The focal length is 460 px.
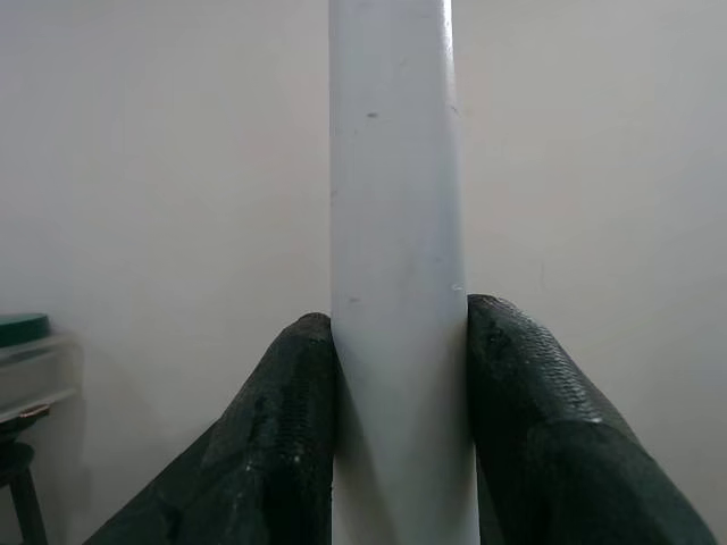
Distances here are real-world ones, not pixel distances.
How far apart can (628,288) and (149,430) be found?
0.932 meters

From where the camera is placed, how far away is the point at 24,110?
2.716ft

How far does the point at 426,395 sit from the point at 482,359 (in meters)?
0.012

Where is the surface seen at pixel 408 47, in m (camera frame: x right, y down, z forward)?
(0.007, -0.044, 0.091)

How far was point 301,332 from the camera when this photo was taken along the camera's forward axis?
8.5cm

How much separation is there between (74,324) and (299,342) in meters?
0.975

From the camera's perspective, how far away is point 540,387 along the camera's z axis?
6.6 cm

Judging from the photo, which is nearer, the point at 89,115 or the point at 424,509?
the point at 424,509

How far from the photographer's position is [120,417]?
0.916 meters

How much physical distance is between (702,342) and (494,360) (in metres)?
0.959

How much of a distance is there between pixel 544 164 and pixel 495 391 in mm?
825

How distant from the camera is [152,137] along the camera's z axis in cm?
82.2

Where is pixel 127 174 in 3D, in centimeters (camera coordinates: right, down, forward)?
(-43.4, -17.7, 82.8)

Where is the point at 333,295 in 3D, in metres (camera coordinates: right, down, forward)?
(-0.007, 0.005, 0.092)

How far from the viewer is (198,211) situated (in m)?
0.826

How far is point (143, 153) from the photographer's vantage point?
0.824 meters

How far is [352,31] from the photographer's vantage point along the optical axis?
3.66 inches

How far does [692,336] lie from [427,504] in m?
0.947

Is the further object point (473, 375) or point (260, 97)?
point (260, 97)

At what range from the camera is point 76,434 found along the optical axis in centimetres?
91.9
